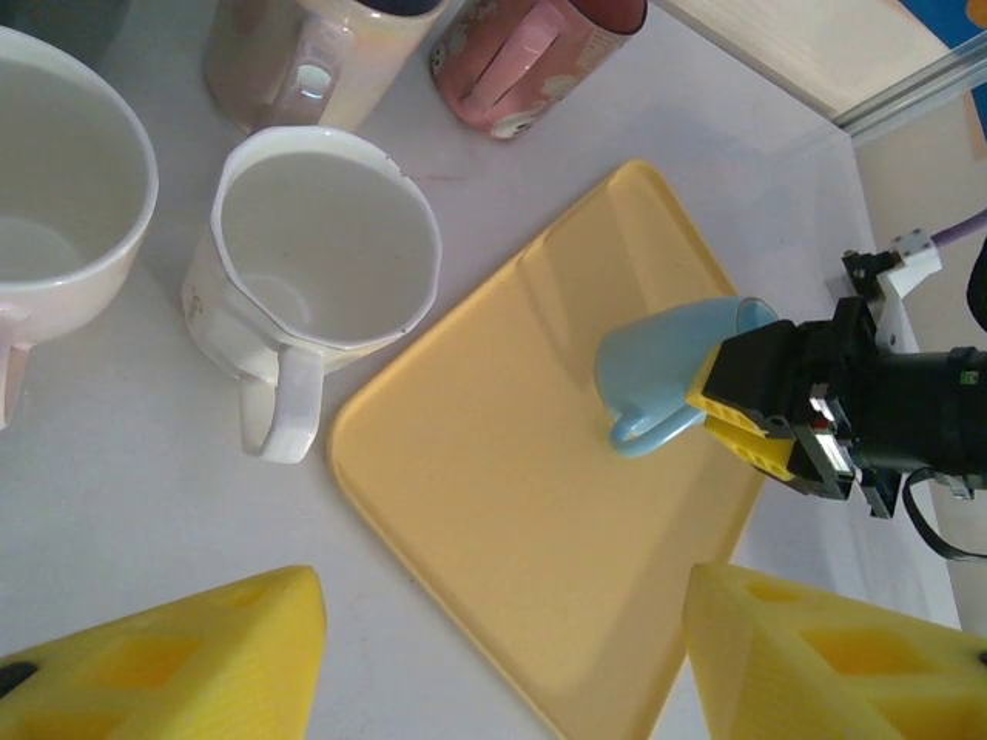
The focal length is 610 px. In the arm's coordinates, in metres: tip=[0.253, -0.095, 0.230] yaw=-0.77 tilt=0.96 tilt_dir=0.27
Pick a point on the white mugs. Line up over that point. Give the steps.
White mugs: at (316, 255)
Going straight down, the gripper lands at: (215, 587)
Offset right in the image ~ 0.016 m
Offset up in the image ~ 0.145 m
Image right, in the arm's axes = (cos(yaw), sin(yaw)) = (cos(-0.77), sin(-0.77)) = (0.718, -0.696)
Image up, in the arm's axes = (-sin(yaw), cos(yaw)) = (0.696, 0.718)
Move = offset right * image right + offset up * image up = 0.016 * (0.718, -0.696) + 0.145 * (0.696, 0.718) = (0.112, 0.093) m
Target = tip + move = (0.253, -0.095) + (0.112, 0.093) = (0.365, -0.002) m
Distance to move = sqrt(0.112**2 + 0.093**2) = 0.146 m
Lined up already (within 0.02 m)? 0.146 >= 0.02, so no
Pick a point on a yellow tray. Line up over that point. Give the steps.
Yellow tray: at (494, 511)
Going straight down, the gripper lands at: (215, 587)
Offset right in the image ~ 0.144 m
Offset up in the image ~ 0.040 m
Image right, in the arm's axes = (cos(yaw), sin(yaw)) = (cos(-0.77), sin(-0.77)) = (0.718, -0.696)
Image up, in the arm's axes = (-sin(yaw), cos(yaw)) = (0.696, 0.718)
Move = offset right * image right + offset up * image up = 0.144 * (0.718, -0.696) + 0.040 * (0.696, 0.718) = (0.131, -0.072) m
Target = tip + move = (0.253, -0.095) + (0.131, -0.072) = (0.384, -0.167) m
Distance to move = sqrt(0.131**2 + (-0.072)**2) = 0.149 m
Lined up already (within 0.02 m)? 0.149 >= 0.02, so no
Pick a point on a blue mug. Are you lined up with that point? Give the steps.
Blue mug: at (671, 363)
Going straight down, the gripper lands at: (215, 587)
Offset right in the image ~ 0.226 m
Offset up in the image ~ 0.125 m
Image right, in the arm's axes = (cos(yaw), sin(yaw)) = (cos(-0.77), sin(-0.77)) = (0.718, -0.696)
Image up, in the arm's axes = (-sin(yaw), cos(yaw)) = (0.696, 0.718)
Move = offset right * image right + offset up * image up = 0.226 * (0.718, -0.696) + 0.125 * (0.696, 0.718) = (0.249, -0.068) m
Target = tip + move = (0.253, -0.095) + (0.249, -0.068) = (0.502, -0.163) m
Distance to move = sqrt(0.249**2 + (-0.068)**2) = 0.258 m
Lined up (within 0.02 m)? 0.258 >= 0.02, so no
